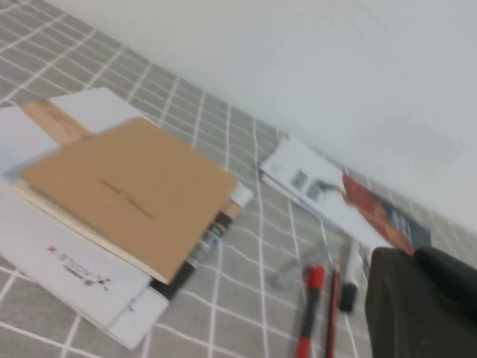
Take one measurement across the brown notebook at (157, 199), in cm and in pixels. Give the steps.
Real size ≈ 14.1 cm
Endpoints: (79, 142), (203, 232)
Size in pixels = √((203 - 79)² + (232 - 142)²) = 153 px
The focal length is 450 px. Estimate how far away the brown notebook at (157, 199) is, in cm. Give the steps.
Distance from the camera = focal length · real size / size in pixels = 450 · 14.1 / 153 = 41.5 cm
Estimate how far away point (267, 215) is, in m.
0.523
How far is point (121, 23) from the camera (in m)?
0.701
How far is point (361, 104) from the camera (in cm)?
77.4
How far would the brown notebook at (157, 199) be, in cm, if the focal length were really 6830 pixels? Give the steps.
Distance from the camera = focal length · real size / size in pixels = 6830 · 14.1 / 153 = 629.4 cm
